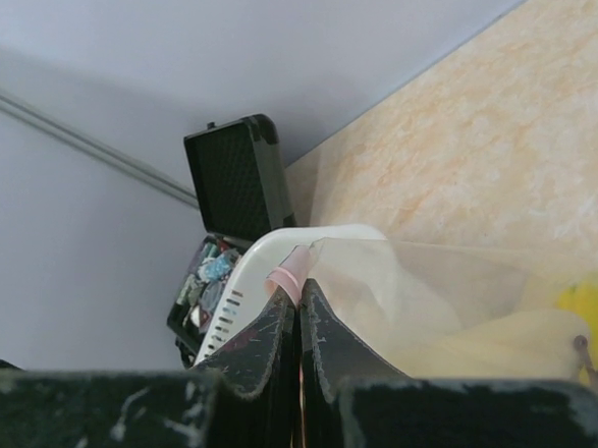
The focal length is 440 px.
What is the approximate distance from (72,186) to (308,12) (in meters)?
0.611

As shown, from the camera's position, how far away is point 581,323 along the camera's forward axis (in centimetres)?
33.2

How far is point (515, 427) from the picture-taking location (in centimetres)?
3.1

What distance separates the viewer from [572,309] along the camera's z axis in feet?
1.141

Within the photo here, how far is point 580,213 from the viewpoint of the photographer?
0.398 metres

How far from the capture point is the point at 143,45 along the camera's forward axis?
0.766 meters

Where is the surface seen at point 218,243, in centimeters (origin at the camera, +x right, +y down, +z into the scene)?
(-15.9, 3.9, 87.8)

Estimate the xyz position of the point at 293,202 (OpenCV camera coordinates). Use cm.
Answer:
(-0.9, -4.1, 83.8)

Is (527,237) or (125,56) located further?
(125,56)

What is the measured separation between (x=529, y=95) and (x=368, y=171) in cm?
25.6

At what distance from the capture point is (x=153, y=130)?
0.946 m

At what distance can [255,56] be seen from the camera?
0.758 metres

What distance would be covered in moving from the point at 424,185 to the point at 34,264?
28.64 inches

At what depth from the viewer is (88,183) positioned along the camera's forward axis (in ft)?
3.162

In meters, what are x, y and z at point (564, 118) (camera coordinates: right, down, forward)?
(0.281, -0.111, 0.454)

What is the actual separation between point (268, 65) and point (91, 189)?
0.485 meters

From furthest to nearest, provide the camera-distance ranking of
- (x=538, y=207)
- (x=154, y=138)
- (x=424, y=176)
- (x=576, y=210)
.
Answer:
(x=154, y=138) → (x=424, y=176) → (x=538, y=207) → (x=576, y=210)

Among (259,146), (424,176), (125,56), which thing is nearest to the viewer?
(424,176)

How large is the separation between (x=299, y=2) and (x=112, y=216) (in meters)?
0.602

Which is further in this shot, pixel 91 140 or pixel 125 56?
pixel 91 140

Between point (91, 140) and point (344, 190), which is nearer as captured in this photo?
point (344, 190)

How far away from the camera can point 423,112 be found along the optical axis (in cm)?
64.9

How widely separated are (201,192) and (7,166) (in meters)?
0.374
